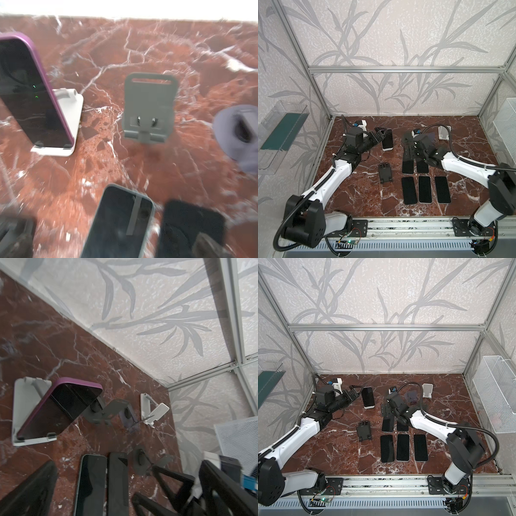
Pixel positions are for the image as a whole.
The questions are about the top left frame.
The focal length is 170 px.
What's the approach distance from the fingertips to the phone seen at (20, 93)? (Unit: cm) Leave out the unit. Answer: 13.4
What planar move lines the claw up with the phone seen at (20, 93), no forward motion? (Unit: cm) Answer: 10.1 to the left; 5.4 up
